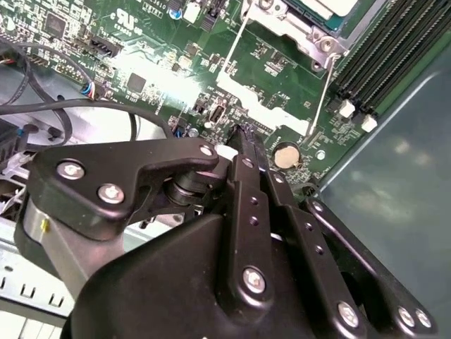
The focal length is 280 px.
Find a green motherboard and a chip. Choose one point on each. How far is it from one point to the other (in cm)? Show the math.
Green motherboard: pixel (152, 56), depth ~ 18.8 cm
Chip: pixel (137, 82), depth ~ 19.7 cm
Difference in the image plane ~ 2.0 cm
Depth difference = 19.7 - 18.8 = 0.9 cm
Distance = sqrt(difference in the image plane**2 + depth difference**2) = sqrt(2.0**2 + 0.9**2) = 2.2 cm
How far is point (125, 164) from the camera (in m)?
0.086
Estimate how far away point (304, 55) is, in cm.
18.6
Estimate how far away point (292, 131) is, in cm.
21.4
